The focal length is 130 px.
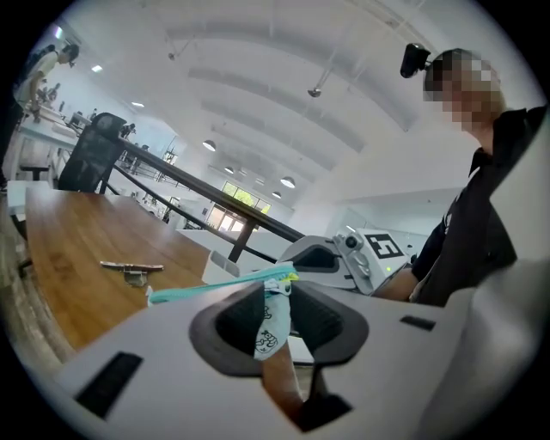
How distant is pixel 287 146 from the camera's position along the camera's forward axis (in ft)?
13.406

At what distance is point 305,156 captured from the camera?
13.834 ft

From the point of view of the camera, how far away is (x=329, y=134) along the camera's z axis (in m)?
2.935

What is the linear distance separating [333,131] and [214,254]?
11.912 feet

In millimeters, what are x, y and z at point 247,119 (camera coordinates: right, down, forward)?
(-894, -3320, 3657)

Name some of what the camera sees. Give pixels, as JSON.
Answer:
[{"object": "zipper", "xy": [215, 286]}]

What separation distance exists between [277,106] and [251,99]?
2.599 ft

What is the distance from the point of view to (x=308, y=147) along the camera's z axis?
151.35 inches

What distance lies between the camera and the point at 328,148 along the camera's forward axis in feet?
11.302

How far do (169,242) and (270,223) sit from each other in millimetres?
506

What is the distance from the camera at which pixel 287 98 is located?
2.408m

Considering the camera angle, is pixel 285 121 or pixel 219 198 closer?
pixel 219 198

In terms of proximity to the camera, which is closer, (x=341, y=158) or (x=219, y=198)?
(x=219, y=198)

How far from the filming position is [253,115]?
11.242ft

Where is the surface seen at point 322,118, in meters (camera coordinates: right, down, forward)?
(1.164, -2.429, 2.569)

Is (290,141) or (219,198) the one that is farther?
(290,141)

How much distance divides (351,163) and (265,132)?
288.7cm

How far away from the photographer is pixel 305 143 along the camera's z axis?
371.2 centimetres
